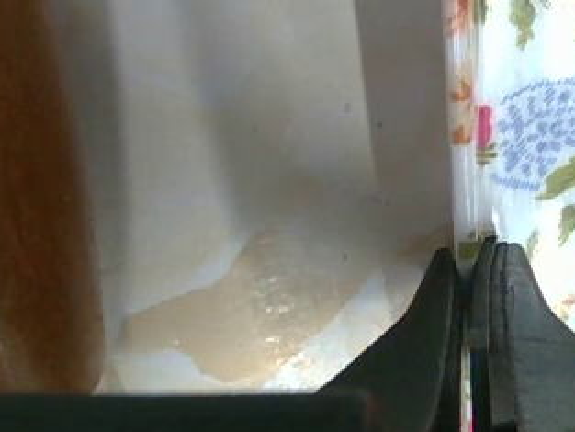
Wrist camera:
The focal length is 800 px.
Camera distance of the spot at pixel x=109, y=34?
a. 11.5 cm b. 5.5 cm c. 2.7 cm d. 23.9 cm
a.

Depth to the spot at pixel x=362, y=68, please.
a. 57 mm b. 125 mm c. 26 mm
b.

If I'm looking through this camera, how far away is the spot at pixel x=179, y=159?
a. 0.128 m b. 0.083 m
a.

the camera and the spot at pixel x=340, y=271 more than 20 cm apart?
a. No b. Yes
a.

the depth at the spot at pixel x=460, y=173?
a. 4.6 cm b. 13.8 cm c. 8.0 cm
b.

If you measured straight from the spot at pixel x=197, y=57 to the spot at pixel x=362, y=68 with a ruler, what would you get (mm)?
25 mm

